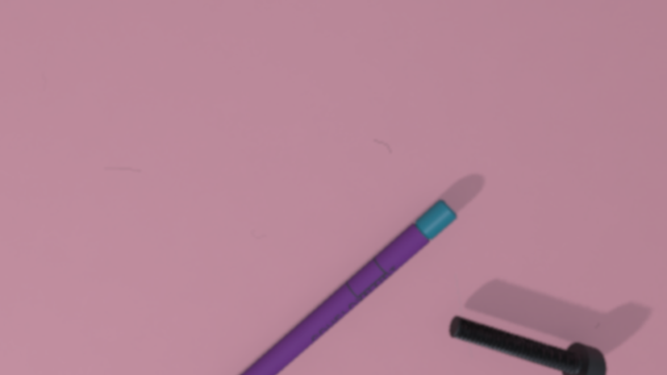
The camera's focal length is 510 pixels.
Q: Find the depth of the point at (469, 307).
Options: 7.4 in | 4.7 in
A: 7.4 in
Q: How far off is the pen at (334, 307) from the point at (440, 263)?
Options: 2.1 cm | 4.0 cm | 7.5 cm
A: 4.0 cm
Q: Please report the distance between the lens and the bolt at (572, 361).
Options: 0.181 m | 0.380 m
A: 0.181 m
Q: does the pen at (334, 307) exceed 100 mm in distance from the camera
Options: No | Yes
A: Yes
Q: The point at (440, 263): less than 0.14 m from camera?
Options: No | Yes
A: No
